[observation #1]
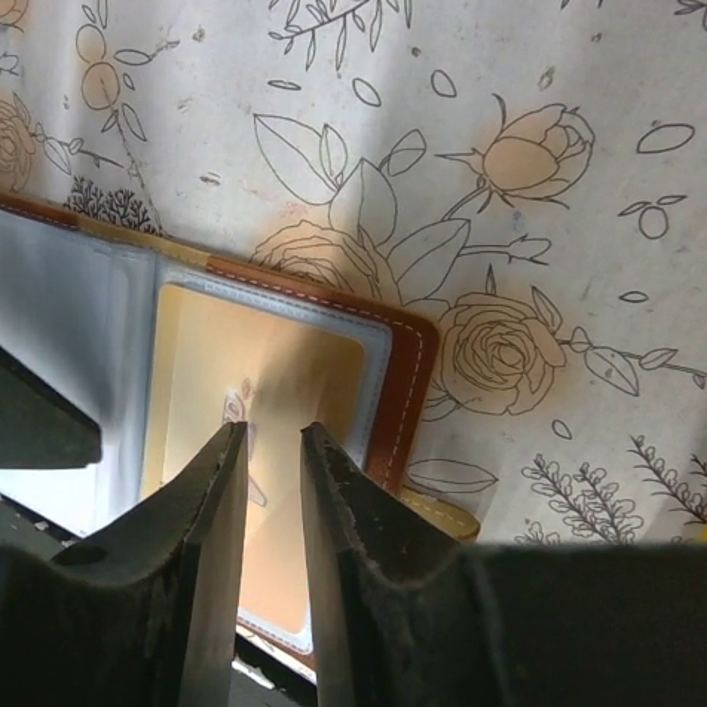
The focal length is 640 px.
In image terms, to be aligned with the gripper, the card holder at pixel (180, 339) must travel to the right.
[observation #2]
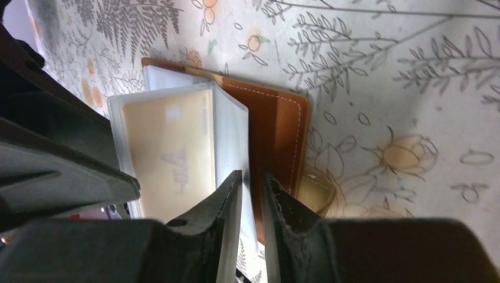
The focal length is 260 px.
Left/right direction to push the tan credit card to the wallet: right.
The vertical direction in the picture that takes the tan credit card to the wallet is up.
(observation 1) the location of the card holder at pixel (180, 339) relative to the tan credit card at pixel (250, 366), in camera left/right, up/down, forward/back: 1.8 centimetres to the left, 0.7 centimetres up and 0.8 centimetres forward
